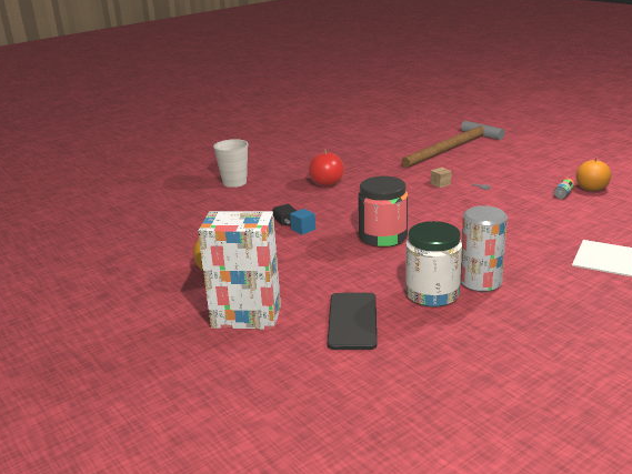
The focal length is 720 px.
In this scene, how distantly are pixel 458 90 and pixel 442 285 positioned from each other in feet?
4.064

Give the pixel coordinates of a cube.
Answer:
(302, 221)

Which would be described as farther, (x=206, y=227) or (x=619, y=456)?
(x=206, y=227)

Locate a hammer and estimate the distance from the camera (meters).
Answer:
[454, 142], 1.711 meters

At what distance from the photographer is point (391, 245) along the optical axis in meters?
1.281

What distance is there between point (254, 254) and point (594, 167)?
775mm

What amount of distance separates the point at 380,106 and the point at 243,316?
1.164m

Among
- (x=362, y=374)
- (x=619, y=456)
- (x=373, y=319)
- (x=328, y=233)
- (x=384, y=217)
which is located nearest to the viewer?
(x=619, y=456)

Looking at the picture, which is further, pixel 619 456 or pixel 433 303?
pixel 433 303

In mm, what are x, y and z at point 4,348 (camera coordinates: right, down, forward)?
(-459, 164, 1056)

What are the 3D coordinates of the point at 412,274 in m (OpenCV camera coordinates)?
(0.146, 0.057, 1.090)

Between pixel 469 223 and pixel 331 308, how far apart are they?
0.244m

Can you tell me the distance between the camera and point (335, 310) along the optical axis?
109.1 centimetres

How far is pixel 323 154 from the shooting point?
1528mm

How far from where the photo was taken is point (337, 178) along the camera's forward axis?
5.000 ft

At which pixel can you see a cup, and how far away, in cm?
[232, 161], 154.2 cm

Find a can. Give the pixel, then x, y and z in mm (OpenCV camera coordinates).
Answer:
(483,248), at (254, 17, 1095)

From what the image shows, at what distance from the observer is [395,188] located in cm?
125.2

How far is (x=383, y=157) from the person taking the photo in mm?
1698

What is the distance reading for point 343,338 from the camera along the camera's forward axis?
3.358 feet

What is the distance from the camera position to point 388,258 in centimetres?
124.9
